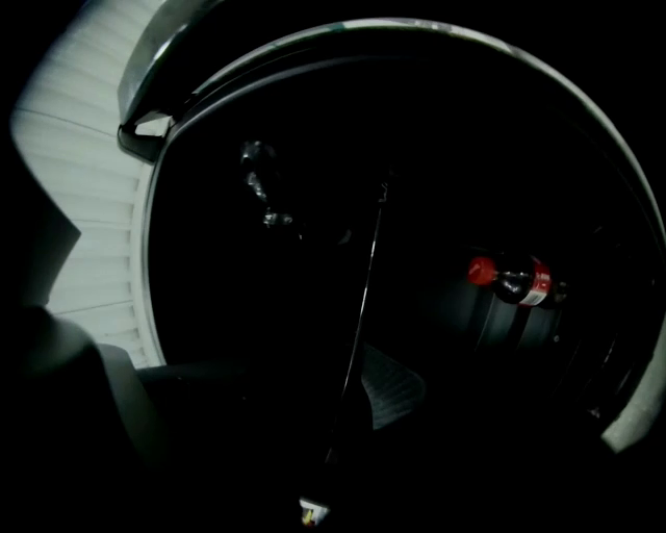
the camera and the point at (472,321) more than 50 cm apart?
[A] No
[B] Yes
A
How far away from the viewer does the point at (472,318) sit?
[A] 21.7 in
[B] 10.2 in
B
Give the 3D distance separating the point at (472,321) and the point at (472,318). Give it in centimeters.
0.8 cm
